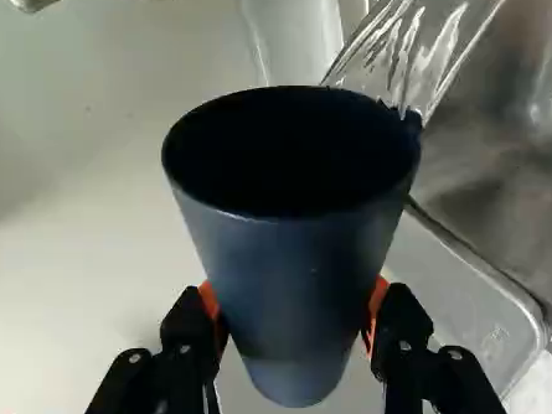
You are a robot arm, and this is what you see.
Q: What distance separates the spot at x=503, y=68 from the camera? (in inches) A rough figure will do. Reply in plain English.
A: The depth is 12 inches.
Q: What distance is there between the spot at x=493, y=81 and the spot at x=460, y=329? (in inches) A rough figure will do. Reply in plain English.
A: About 11 inches.
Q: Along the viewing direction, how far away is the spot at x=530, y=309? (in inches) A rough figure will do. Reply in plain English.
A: Depth: 8 inches.
